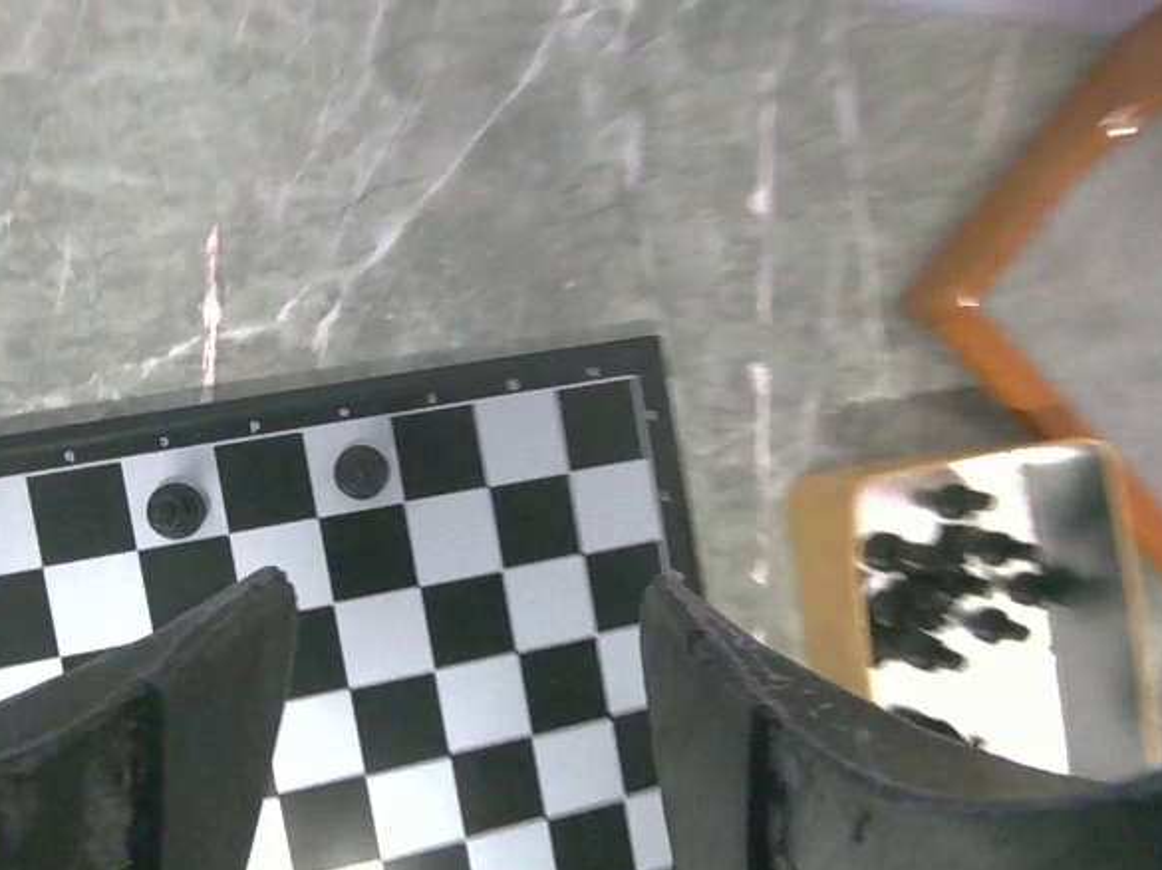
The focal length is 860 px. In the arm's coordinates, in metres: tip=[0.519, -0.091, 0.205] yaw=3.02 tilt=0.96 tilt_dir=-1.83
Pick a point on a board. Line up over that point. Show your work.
Board: at (469, 545)
Going straight down, the gripper lands at: (393, 555)
Offset right in the image: about 0.029 m
Offset up in the image: about 0.005 m
Image right, in the arm's axes = (cos(yaw), sin(yaw)) = (cos(3.02), sin(3.02)) = (-0.993, 0.121)
Image up, in the arm's axes = (-sin(yaw), cos(yaw)) = (-0.121, -0.993)
Move = offset right * image right + offset up * image up = 0.029 * (-0.993, 0.121) + 0.005 * (-0.121, -0.993) = (-0.029, -0.001) m
Target = tip + move = (0.519, -0.091) + (-0.029, -0.001) = (0.490, -0.092) m
Length of the move = sqrt((-0.029)^2 + (-0.001)^2) = 0.029 m
Lined up before the move (within 0.02 m)? 0.029 >= 0.02, so no
